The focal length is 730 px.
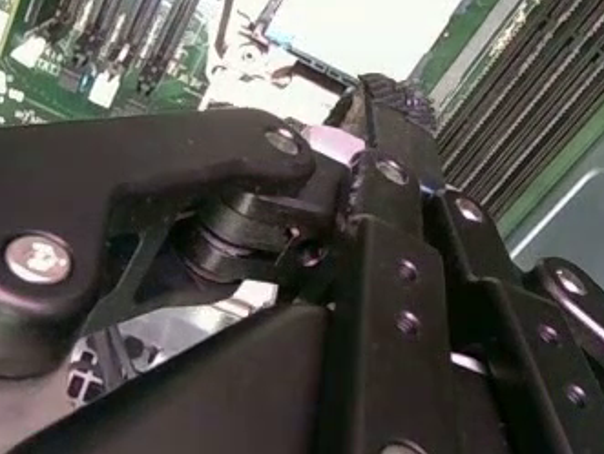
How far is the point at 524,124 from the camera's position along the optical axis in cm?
23.0

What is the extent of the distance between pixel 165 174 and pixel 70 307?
2.7 centimetres

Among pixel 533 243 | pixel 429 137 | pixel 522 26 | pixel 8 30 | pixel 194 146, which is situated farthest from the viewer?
pixel 533 243

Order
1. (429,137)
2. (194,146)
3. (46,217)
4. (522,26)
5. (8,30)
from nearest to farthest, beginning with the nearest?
(46,217) → (194,146) → (429,137) → (8,30) → (522,26)

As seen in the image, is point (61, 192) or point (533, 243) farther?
point (533, 243)

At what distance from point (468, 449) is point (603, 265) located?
0.499 feet

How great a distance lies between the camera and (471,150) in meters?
0.238

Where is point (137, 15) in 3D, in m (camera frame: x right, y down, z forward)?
(-0.049, -0.064, 0.215)

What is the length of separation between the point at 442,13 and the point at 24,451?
17.4 cm

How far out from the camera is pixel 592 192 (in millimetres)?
231

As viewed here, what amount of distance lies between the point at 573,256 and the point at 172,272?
0.159m

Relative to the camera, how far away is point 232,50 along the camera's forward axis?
218mm

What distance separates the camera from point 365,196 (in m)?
0.111

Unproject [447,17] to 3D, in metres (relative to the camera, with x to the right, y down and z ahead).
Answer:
(0.042, -0.061, 0.203)

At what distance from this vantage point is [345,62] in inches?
8.47

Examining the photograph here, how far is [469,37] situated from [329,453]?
0.173m

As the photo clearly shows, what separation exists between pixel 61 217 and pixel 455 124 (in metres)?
0.176

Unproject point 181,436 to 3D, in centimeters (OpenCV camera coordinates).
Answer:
(-1.0, 1.8, 6.5)

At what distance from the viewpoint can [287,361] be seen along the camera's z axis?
7.9 centimetres

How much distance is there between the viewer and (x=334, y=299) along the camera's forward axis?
0.089 m

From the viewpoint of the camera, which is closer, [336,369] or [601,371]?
[336,369]

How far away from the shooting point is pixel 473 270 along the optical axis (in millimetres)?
109

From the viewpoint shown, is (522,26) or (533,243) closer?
(522,26)
